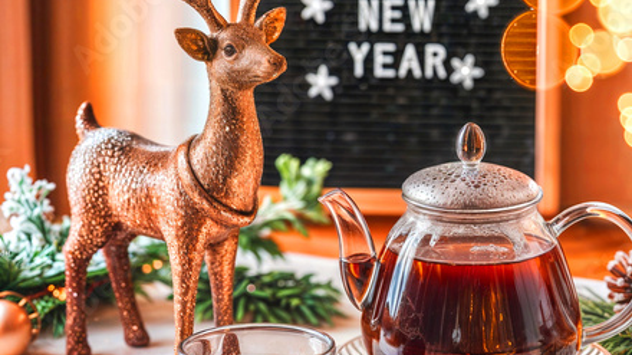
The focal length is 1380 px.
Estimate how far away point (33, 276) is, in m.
0.998
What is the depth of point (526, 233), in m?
0.810
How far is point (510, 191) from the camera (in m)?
0.799
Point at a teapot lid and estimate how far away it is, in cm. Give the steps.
Position in the image: (470, 181)
Opposite edges: (405, 180), (536, 183)
Span in pixels = √((536 - 405)² + (183 - 180)²) = 131 px
Physical span ≈ 7.6 cm
Distance from the camera = focal length × physical span / span in pixels = 1380 × 7.6 / 131 = 80.1 cm
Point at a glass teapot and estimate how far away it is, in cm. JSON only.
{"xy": [473, 280], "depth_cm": 77.7}
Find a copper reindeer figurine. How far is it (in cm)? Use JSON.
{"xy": [181, 173], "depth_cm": 86.4}
